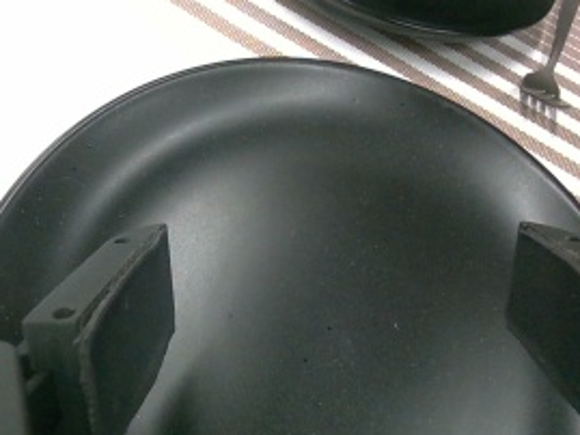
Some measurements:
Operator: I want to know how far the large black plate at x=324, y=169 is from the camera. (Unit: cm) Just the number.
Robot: 18.6
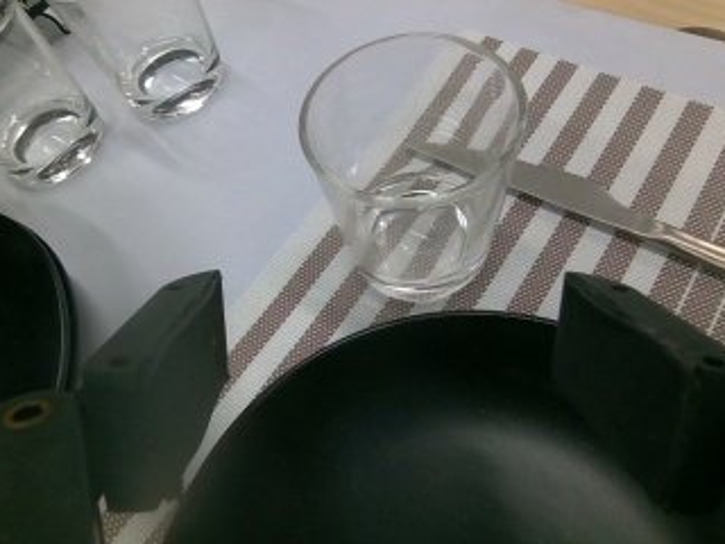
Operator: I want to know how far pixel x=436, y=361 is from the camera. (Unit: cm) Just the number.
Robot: 18.8
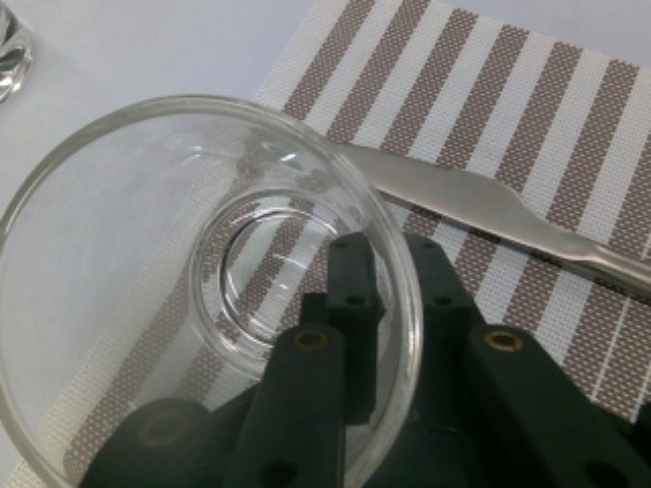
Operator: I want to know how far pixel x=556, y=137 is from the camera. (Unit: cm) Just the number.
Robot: 16.6
